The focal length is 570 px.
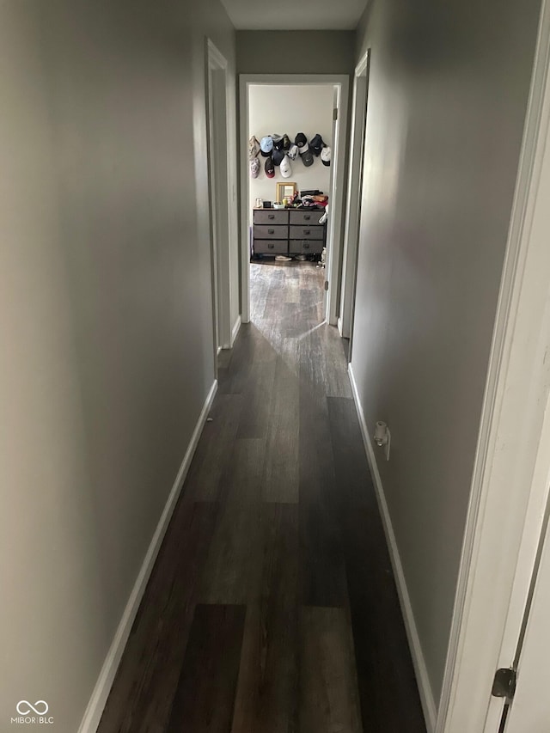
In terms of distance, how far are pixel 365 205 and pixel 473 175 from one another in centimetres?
216

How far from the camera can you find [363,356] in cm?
333

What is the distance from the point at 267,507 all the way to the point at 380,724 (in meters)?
1.04

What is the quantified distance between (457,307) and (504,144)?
1.35 ft

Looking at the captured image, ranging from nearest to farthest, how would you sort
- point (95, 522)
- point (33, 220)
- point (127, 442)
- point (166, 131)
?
1. point (33, 220)
2. point (95, 522)
3. point (127, 442)
4. point (166, 131)

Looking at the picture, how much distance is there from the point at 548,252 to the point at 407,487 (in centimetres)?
110

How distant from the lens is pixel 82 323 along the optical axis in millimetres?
1376

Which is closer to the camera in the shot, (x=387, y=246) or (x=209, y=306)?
(x=387, y=246)

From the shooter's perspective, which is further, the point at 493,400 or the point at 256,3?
the point at 256,3

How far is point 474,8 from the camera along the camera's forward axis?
4.27 feet

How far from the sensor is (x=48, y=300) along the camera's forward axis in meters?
1.19

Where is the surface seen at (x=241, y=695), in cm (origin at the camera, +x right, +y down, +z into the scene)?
(-10, 93, 162)

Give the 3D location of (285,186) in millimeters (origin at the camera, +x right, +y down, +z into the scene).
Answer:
(150, -2504, 7973)

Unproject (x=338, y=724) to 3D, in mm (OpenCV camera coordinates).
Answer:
(170, 962, 1535)

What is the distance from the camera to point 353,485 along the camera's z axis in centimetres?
264

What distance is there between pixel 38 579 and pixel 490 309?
108 centimetres

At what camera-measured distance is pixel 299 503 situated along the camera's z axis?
2494mm

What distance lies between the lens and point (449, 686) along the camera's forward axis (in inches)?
54.9

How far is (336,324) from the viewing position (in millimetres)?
5008

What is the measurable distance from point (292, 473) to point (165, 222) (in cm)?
129

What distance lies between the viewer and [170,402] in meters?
2.40

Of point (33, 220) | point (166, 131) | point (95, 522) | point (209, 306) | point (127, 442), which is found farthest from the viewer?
point (209, 306)
